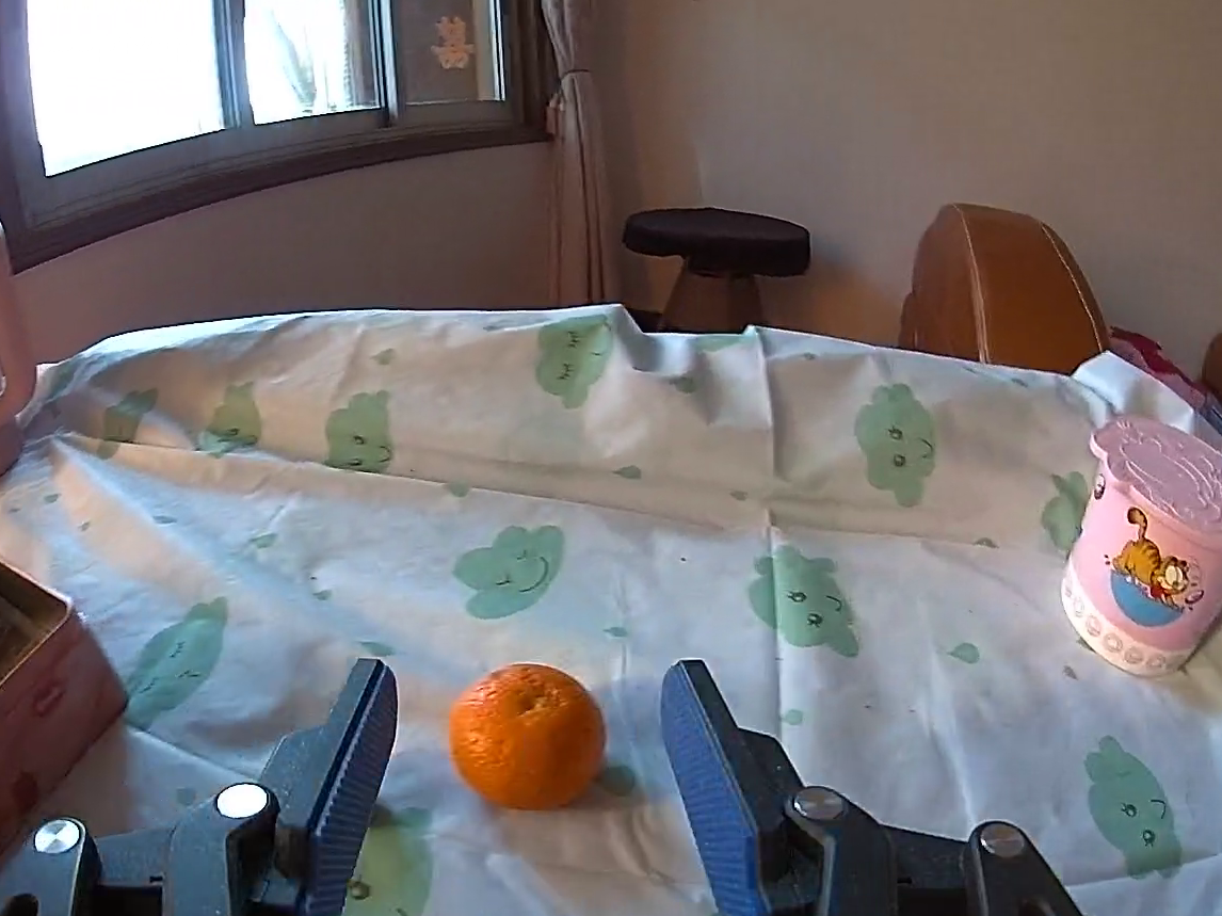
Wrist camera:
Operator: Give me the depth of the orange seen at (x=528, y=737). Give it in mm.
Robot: 170 mm
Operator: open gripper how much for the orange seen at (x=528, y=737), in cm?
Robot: 4.5 cm
